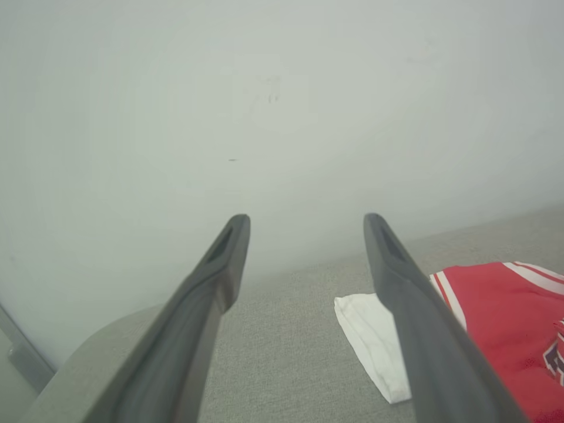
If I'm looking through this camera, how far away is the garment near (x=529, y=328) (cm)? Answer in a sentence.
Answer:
Its depth is about 21.9 centimeters.
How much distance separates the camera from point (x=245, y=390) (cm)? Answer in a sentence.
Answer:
That's 27.9 centimeters.
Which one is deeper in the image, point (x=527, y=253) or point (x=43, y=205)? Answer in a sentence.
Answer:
Point (x=43, y=205) is more distant.
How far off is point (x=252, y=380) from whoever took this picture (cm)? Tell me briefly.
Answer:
28.7 centimeters or so.
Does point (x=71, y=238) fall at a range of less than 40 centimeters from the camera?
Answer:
No
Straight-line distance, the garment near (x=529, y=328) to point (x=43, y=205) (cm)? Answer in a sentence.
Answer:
That's roughly 79.8 centimeters.
